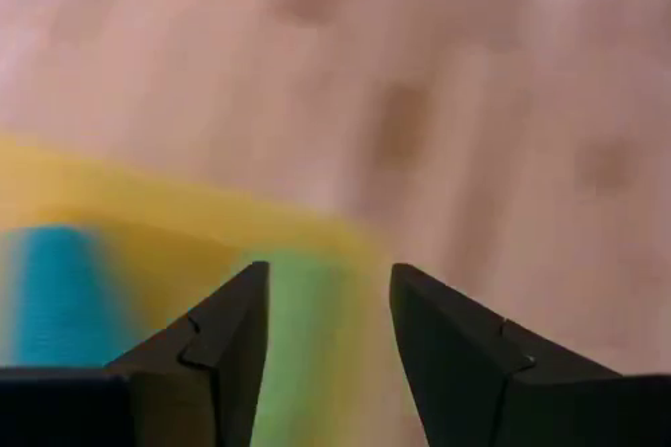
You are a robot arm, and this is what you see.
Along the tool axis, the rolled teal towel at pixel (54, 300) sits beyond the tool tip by 5.9 cm.
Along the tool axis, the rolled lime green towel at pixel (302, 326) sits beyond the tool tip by 9.0 cm.
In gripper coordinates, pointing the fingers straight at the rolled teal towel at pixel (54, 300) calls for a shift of 11.2 cm to the left and 4.2 cm down.
